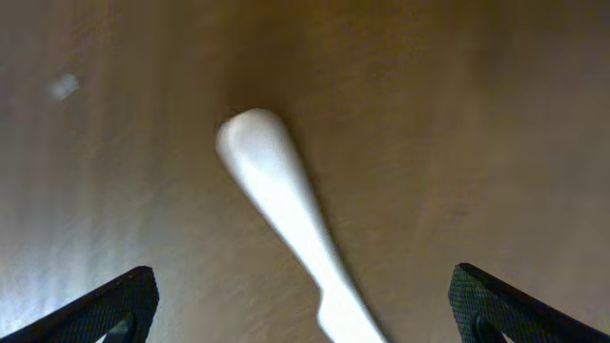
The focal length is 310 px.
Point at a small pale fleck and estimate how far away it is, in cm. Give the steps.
Pixel: (64, 87)
Edges: (52, 96), (75, 78)
Apparent size = √((75 - 52)² + (96 - 78)²) = 29 px
Physical size ≈ 1.0 cm
Depth = focal length × physical size / apparent size = 310 × 1.0 / 29 = 10.7 cm
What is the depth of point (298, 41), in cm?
11.9
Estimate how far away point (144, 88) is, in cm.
11.1
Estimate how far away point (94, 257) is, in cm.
12.5
